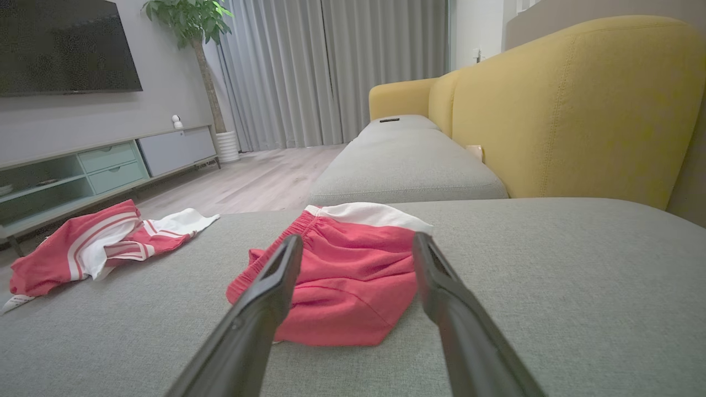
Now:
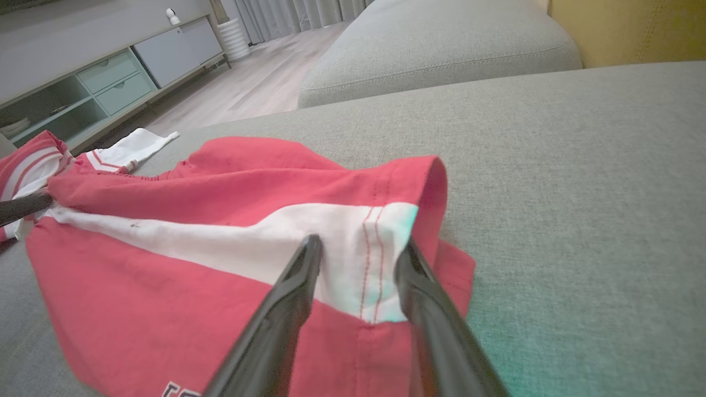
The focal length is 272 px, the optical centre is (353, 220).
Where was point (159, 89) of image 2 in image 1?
[150, 178]
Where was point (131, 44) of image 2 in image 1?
[137, 137]
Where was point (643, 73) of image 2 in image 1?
[540, 203]
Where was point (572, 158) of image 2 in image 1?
[503, 243]
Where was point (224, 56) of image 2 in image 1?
[215, 158]
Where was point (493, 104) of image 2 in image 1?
[457, 214]
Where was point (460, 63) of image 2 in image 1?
[428, 188]
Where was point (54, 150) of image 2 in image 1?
[133, 214]
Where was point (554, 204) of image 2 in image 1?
[496, 263]
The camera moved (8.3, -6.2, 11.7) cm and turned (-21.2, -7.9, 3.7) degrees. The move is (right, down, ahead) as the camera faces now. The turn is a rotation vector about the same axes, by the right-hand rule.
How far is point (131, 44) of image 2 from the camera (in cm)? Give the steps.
Match in image 1: (137, 137)
Lens distortion: too large to triangulate
Depth by eye ~ 187.8 cm
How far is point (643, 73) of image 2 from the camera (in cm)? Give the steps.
Match in image 1: (540, 203)
Lens distortion: too large to triangulate
Depth by eye ~ 24.6 cm
